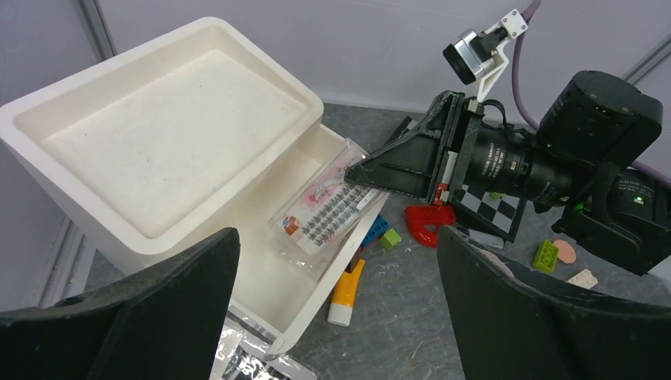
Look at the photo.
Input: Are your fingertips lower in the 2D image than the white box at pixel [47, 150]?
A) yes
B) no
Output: A) yes
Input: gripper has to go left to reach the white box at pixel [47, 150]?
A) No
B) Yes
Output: B) Yes
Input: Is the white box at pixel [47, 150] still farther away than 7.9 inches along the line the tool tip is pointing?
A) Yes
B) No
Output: B) No
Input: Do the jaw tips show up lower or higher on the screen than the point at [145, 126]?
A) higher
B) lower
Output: B) lower
